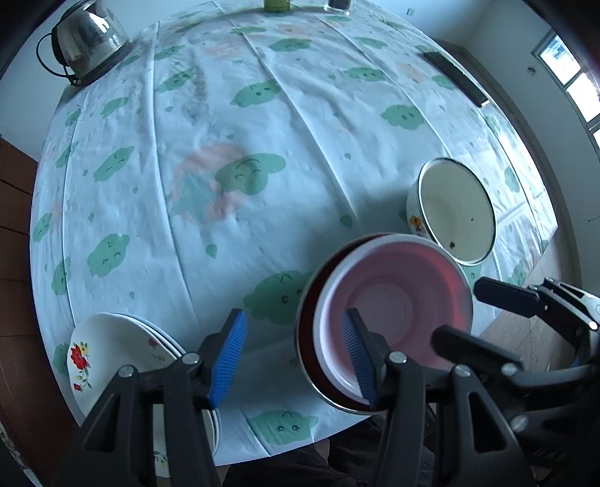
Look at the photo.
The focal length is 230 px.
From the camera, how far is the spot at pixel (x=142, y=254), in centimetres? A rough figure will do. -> 19
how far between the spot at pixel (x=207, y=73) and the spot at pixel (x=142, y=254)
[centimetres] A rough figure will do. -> 26
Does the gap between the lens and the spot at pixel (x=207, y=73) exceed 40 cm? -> No
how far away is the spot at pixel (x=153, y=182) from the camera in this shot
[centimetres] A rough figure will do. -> 21
